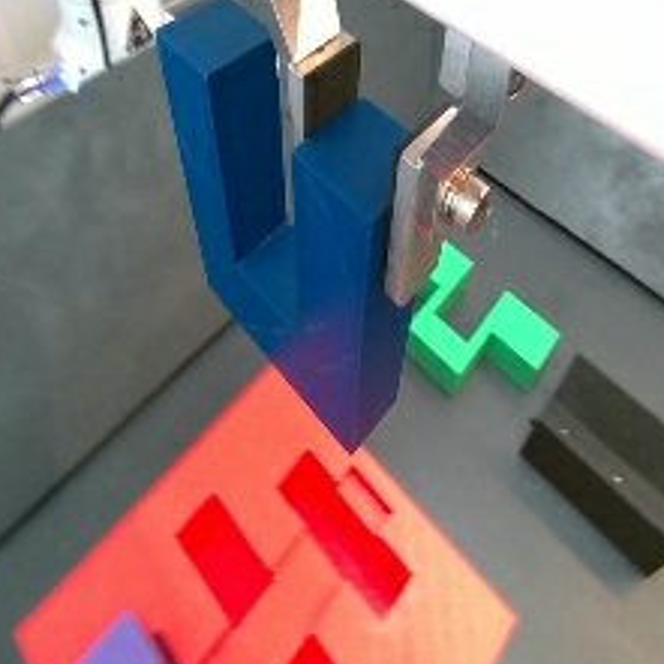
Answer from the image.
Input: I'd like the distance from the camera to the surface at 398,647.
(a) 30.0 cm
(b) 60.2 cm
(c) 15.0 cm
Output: a
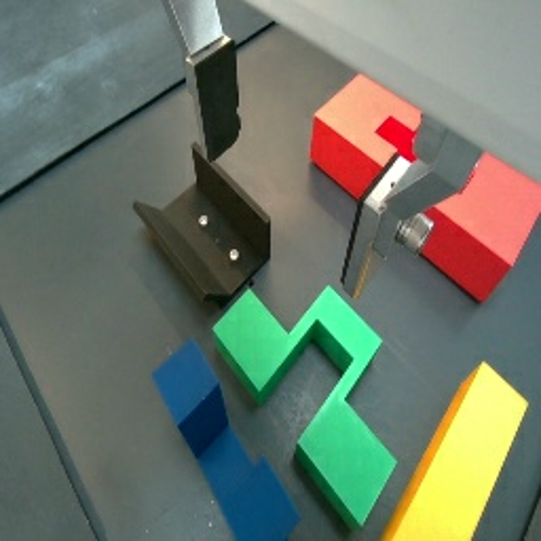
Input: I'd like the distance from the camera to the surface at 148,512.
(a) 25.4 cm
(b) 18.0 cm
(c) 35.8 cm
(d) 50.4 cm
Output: a
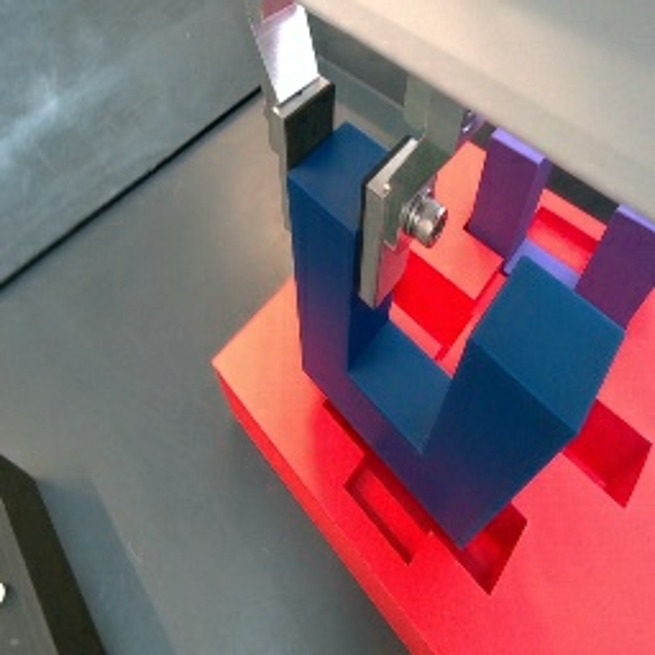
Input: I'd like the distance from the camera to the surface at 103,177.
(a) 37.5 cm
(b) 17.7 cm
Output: a
